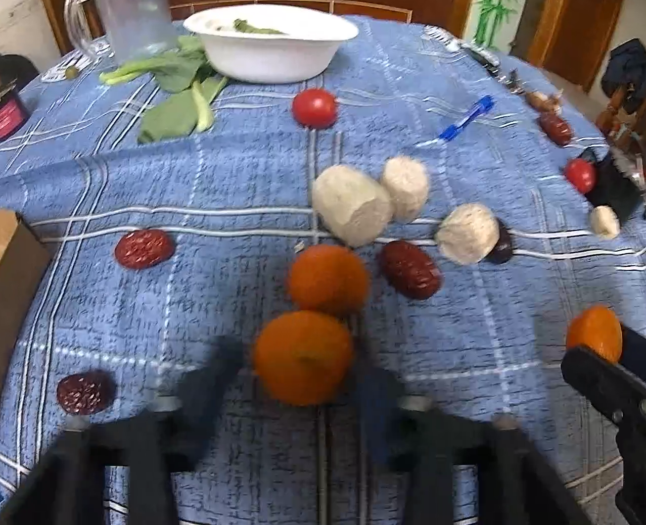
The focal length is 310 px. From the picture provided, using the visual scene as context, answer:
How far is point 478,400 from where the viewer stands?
0.119m

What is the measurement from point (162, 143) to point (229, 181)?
0.053 meters

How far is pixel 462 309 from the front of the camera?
0.141m

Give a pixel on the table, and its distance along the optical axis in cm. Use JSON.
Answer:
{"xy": [240, 185], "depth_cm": 17.0}

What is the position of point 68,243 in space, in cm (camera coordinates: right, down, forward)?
(-15.1, -1.1, 14.0)

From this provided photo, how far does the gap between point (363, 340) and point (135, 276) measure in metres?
0.113

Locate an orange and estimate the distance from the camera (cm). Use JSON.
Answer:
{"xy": [302, 356], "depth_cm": 9.9}

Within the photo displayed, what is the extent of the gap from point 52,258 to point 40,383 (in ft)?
0.254

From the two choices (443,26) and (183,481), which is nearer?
(183,481)

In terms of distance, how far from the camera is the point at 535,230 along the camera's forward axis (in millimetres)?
173

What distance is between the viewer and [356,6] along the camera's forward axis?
584 mm

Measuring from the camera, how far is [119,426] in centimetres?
6.0

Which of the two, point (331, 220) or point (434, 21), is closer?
point (331, 220)

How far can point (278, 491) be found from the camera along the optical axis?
3.72 inches

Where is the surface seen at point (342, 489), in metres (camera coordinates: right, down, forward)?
(0.010, 0.088, 0.097)

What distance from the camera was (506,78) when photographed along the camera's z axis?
1.036 ft

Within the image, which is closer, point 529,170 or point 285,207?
point 285,207

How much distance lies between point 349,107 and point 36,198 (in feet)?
0.837

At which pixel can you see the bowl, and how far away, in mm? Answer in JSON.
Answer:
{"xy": [271, 43], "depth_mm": 181}

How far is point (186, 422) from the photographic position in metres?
0.067
